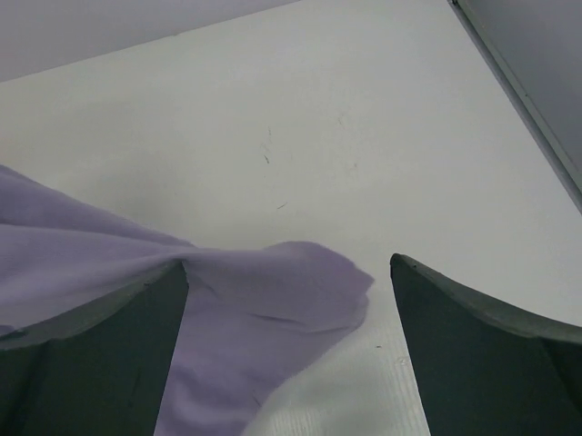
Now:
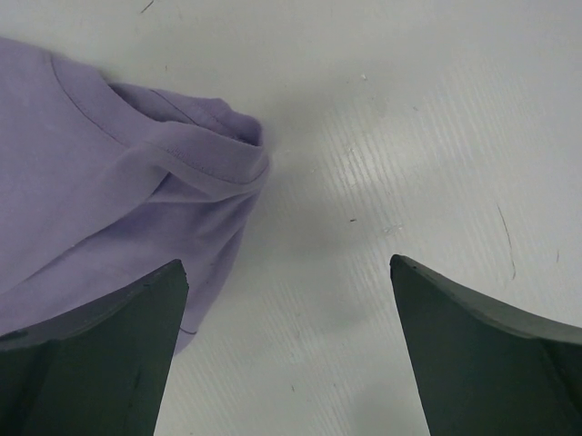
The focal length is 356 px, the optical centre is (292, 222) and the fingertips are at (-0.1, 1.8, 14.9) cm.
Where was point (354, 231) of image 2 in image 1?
[379, 355]
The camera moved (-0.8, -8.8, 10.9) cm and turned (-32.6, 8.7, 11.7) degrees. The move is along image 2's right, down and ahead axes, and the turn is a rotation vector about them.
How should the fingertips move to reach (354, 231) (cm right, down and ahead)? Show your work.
In image 1: (379, 355)
Lens distortion: small
Corrected for the turn = (379, 355) rotated by (32.6, -8.7, -11.7) degrees = (324, 132)
Shift in y = 132 - 231 = -99 px
Pixels from centre = 132 - 222 = -90 px
Depth = (focal length × move down - pixels from centre × move ahead) / shift = (356 × (-8.8) - (-90) × 10.9) / (-99) = (-3132.8 - (-981)) / (-99) = -2151.8 / (-99) = 21.7 cm
Right of the camera = (x - centre x) × depth / focal length = (354 - 292) × 21.7 / 356 = 3.8 cm
Down from the camera = (y - centre y) × depth / focal length = (231 - 222) × 21.7 / 356 = 0.5 cm
Offset = (right, down, depth) - fingertips = (3.8, 0.5, 21.7) - (-0.1, 1.8, 14.9) = (3.9, -1.3, 6.8) cm
Between the fingers? no
